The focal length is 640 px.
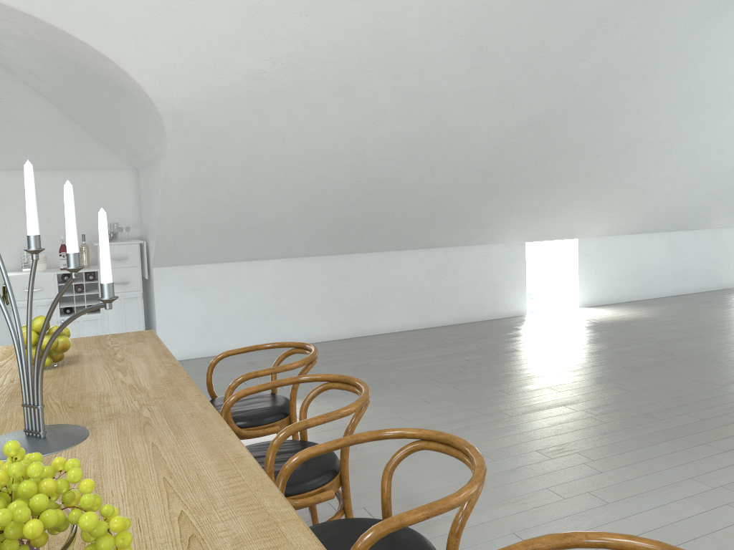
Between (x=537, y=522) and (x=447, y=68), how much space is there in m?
3.30

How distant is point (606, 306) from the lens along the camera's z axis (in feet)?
27.1

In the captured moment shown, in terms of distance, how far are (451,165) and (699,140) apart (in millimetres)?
3017

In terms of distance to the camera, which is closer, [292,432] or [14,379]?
[292,432]

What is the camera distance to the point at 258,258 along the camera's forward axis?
6357 mm

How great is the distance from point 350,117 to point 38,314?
11.0 ft

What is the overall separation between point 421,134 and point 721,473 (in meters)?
3.35

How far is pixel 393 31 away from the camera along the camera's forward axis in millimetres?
4365

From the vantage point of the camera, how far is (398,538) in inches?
68.0

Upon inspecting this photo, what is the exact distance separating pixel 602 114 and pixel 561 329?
233cm

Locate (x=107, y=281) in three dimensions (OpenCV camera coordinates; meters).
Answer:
(-0.62, 0.06, 1.53)

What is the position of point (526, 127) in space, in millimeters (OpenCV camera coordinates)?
(1449, -1165, 5774)

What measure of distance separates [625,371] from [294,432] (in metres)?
3.87

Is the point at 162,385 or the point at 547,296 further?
the point at 547,296

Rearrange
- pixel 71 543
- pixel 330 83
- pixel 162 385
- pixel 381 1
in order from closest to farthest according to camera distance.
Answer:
pixel 71 543 → pixel 162 385 → pixel 381 1 → pixel 330 83

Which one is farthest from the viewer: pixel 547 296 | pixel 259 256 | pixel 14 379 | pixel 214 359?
pixel 547 296

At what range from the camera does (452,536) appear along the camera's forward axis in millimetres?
1558

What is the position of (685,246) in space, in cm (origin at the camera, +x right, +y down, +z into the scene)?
(453, -13, 904)

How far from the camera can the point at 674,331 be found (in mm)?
6602

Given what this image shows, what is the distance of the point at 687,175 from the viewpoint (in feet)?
24.7

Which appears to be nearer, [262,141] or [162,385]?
[162,385]

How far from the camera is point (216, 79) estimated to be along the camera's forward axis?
4.27 meters

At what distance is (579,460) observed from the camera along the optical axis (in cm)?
340
